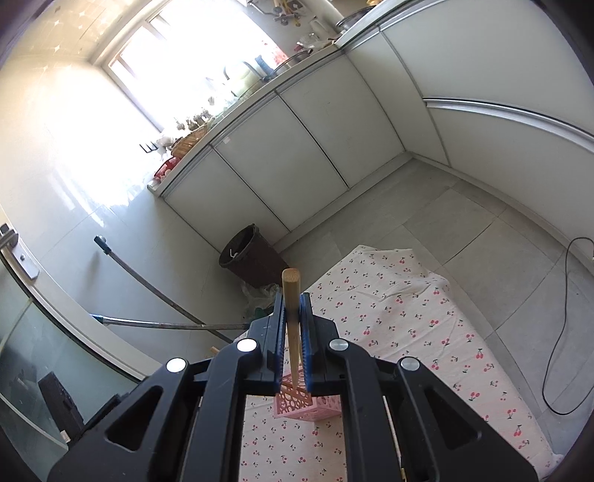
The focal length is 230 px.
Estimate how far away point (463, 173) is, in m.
0.707
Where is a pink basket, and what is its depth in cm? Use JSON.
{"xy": [291, 404], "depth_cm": 30.6}
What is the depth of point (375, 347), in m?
0.359
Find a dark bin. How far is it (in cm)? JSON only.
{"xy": [256, 263], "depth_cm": 102.4}
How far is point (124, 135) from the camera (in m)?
0.994
